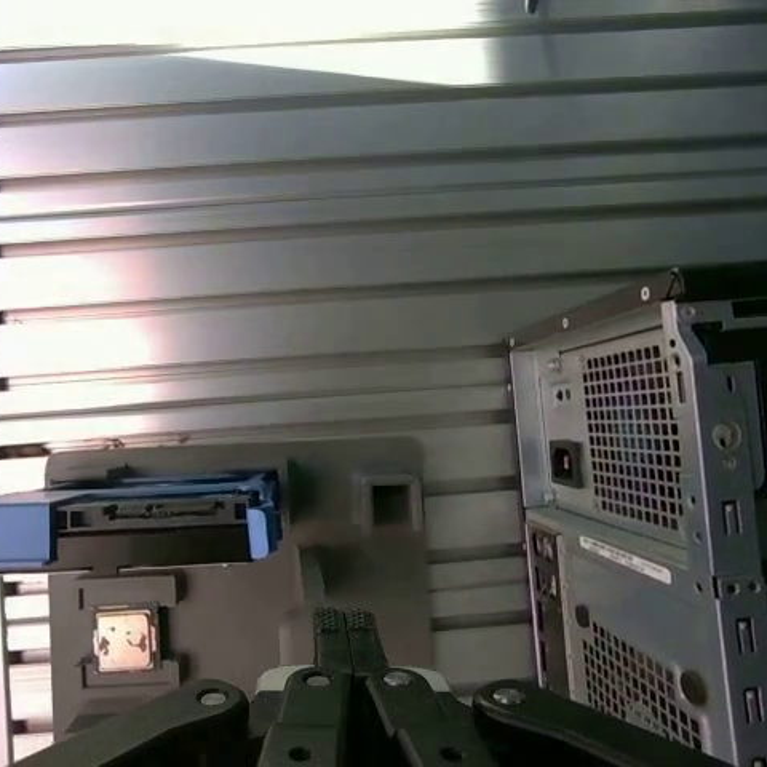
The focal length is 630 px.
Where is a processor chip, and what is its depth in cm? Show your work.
Location: (125, 631)
Endpoints: (95, 640), (155, 640)
Size in the image = 155 - 95 = 60 px
Actual size: about 3.3 cm
Depth = focal length * actual size / size in the image = 630 * 3.3 / 60 = 34.6 cm
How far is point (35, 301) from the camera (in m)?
0.374
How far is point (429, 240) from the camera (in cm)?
38.2
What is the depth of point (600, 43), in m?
0.390
